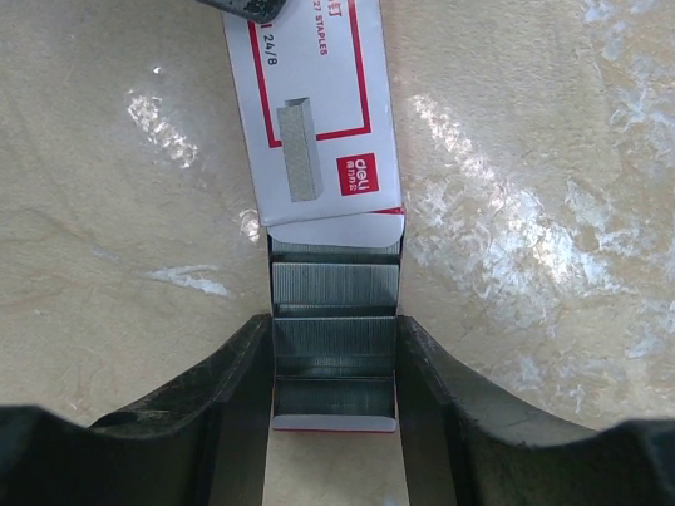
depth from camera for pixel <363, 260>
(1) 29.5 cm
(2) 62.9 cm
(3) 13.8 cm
(3)
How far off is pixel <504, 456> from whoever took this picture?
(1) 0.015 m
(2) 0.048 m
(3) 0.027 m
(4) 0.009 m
(2)
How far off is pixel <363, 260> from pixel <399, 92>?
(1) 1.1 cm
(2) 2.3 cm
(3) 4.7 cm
(3)
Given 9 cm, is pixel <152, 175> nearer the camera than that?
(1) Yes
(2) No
(2)
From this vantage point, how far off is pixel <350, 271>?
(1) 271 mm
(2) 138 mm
(2)
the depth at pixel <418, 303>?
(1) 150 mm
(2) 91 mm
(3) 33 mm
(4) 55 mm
(1)
